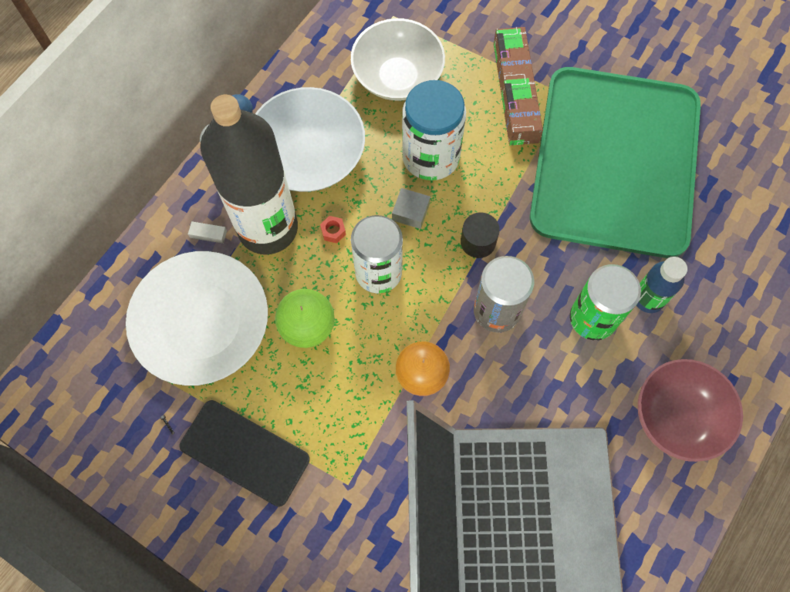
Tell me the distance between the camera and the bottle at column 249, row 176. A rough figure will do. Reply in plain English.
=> Depth: 95 cm.
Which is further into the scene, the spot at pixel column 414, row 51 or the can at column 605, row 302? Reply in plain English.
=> It would be the spot at pixel column 414, row 51.
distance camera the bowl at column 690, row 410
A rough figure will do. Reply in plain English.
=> Roughly 108 cm.
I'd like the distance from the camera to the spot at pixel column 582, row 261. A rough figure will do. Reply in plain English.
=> Somewhere near 116 cm.
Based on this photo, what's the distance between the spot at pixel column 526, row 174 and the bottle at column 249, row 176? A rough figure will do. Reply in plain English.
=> About 45 cm apart.
